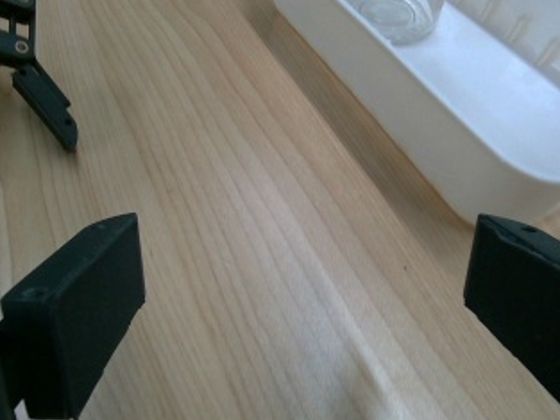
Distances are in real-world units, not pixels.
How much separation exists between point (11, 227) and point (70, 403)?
13.9 cm

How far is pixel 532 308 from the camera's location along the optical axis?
79 millimetres

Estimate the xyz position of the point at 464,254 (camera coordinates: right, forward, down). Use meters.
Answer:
(0.082, 0.174, 0.020)

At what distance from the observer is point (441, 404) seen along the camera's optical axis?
141mm

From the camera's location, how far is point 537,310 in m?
0.08

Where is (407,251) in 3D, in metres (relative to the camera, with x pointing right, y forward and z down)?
(0.056, 0.174, 0.018)

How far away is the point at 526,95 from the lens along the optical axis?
9.10 inches

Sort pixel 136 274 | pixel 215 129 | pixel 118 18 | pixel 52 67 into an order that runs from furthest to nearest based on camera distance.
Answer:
pixel 118 18 > pixel 52 67 > pixel 215 129 > pixel 136 274

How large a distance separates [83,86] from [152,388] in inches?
6.81

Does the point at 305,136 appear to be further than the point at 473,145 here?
Yes

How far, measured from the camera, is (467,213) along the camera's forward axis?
0.563 feet

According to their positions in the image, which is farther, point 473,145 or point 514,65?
point 514,65

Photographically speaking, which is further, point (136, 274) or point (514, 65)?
point (514, 65)

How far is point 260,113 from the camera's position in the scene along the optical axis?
21.5 cm

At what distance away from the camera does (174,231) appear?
17.3cm

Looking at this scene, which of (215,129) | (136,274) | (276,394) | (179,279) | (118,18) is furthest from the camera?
(118,18)

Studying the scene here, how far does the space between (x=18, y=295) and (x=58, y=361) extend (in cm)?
1.2

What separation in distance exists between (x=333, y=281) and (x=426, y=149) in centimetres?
7.3

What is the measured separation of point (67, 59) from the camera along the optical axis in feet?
0.76

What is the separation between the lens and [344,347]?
149 mm

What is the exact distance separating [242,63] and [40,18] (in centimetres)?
14.4

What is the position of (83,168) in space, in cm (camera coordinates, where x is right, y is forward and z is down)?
(-9.7, 18.9, -2.0)
